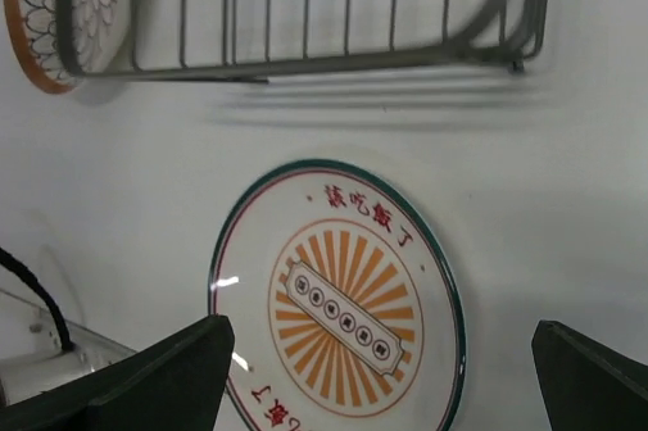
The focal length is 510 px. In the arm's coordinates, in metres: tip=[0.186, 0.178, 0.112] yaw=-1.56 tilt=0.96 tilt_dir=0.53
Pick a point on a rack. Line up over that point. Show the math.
Rack: at (510, 14)
Going straight down, the gripper lands at: (527, 287)
Error right in the picture ≈ -0.007 m
Error up in the picture ≈ 0.131 m
Picture right, in the arm's axes = (cos(yaw), sin(yaw)) = (cos(-1.56), sin(-1.56)) = (0.011, -1.000)
Picture up, in the arm's axes = (-sin(yaw), cos(yaw)) = (1.000, 0.011)
Move = error right × picture right + error up × picture up = -0.007 × (0.011, -1.000) + 0.131 × (1.000, 0.011) = (0.131, 0.008) m
Target = tip + move = (0.186, 0.178) + (0.131, 0.008) = (0.317, 0.186) m
Distance to move = √(0.131² + 0.008²) = 0.131 m
Lined up before the move (within 0.02 m)? 0.131 ≥ 0.02, so no
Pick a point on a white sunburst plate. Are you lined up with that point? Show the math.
White sunburst plate: at (332, 282)
Going straight down, the gripper lands at: (527, 287)
Error right in the picture ≈ -0.121 m
Error up in the picture ≈ -0.004 m
Picture right, in the arm's axes = (cos(yaw), sin(yaw)) = (cos(-1.56), sin(-1.56)) = (0.011, -1.000)
Picture up, in the arm's axes = (-sin(yaw), cos(yaw)) = (1.000, 0.011)
Move = error right × picture right + error up × picture up = -0.121 × (0.011, -1.000) + (-0.004) × (1.000, 0.011) = (-0.005, 0.121) m
Target = tip + move = (0.186, 0.178) + (-0.005, 0.121) = (0.181, 0.299) m
Distance to move = √((-0.005)² + 0.121²) = 0.121 m
Lined up (within 0.02 m)? 0.121 ≥ 0.02, so no
